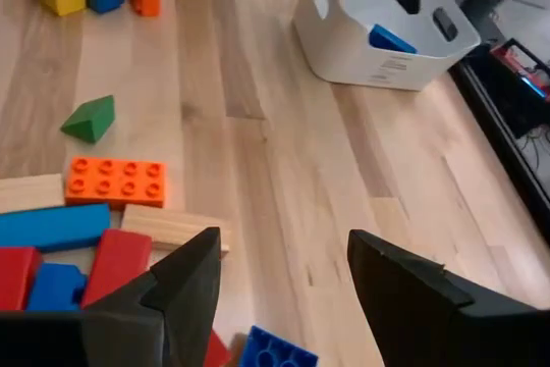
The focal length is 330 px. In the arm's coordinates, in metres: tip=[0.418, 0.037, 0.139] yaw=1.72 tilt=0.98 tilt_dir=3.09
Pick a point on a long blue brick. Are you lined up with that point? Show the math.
Long blue brick: at (60, 228)
Spot straight below the gripper: (213, 325)
Error right in the image: about -0.103 m
Error up in the image: about 0.047 m
Image right, in the arm's axes = (cos(yaw), sin(yaw)) = (cos(1.72), sin(1.72)) = (-0.149, 0.989)
Image up, in the arm's axes = (-sin(yaw), cos(yaw)) = (-0.989, -0.149)
Move = error right * image right + error up * image up = -0.103 * (-0.149, 0.989) + 0.047 * (-0.989, -0.149) = (-0.031, -0.109) m
New position = tip + move = (0.418, 0.037) + (-0.031, -0.109) = (0.387, -0.072) m
Distance to move = sqrt((-0.031)^2 + (-0.109)^2) = 0.113 m
Lined up (within 0.02 m)? 0.113 >= 0.02, so no
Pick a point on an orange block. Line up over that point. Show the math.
Orange block: at (119, 182)
Spot straight below the gripper: (213, 325)
Error right in the image: about -0.075 m
Error up in the image: about 0.083 m
Image right, in the arm's axes = (cos(yaw), sin(yaw)) = (cos(1.72), sin(1.72)) = (-0.149, 0.989)
Image up, in the arm's axes = (-sin(yaw), cos(yaw)) = (-0.989, -0.149)
Move = error right * image right + error up * image up = -0.075 * (-0.149, 0.989) + 0.083 * (-0.989, -0.149) = (-0.071, -0.087) m
New position = tip + move = (0.418, 0.037) + (-0.071, -0.087) = (0.347, -0.050) m
Distance to move = sqrt((-0.071)^2 + (-0.087)^2) = 0.112 m
Lined up to begin with (within 0.02 m)? 0.112 >= 0.02, so no
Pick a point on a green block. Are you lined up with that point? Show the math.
Green block: at (87, 123)
Spot straight below the gripper: (213, 325)
Error right in the image: about -0.108 m
Error up in the image: about 0.128 m
Image right, in the arm's axes = (cos(yaw), sin(yaw)) = (cos(1.72), sin(1.72)) = (-0.149, 0.989)
Image up, in the arm's axes = (-sin(yaw), cos(yaw)) = (-0.989, -0.149)
Move = error right * image right + error up * image up = -0.108 * (-0.149, 0.989) + 0.128 * (-0.989, -0.149) = (-0.111, -0.126) m
New position = tip + move = (0.418, 0.037) + (-0.111, -0.126) = (0.307, -0.089) m
Distance to move = sqrt((-0.111)^2 + (-0.126)^2) = 0.168 m
Lined up (within 0.02 m)? 0.168 >= 0.02, so no
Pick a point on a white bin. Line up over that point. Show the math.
White bin: at (334, 21)
Spot straight below the gripper: (213, 325)
Error right in the image: about 0.091 m
Error up in the image: about 0.280 m
Image right, in the arm's axes = (cos(yaw), sin(yaw)) = (cos(1.72), sin(1.72)) = (-0.149, 0.989)
Image up, in the arm's axes = (-sin(yaw), cos(yaw)) = (-0.989, -0.149)
Move = error right * image right + error up * image up = 0.091 * (-0.149, 0.989) + 0.280 * (-0.989, -0.149) = (-0.290, 0.048) m
New position = tip + move = (0.418, 0.037) + (-0.290, 0.048) = (0.128, 0.085) m
Distance to move = sqrt((-0.290)^2 + 0.048^2) = 0.294 m
Lined up to begin with (within 0.02 m)? 0.294 >= 0.02, so no
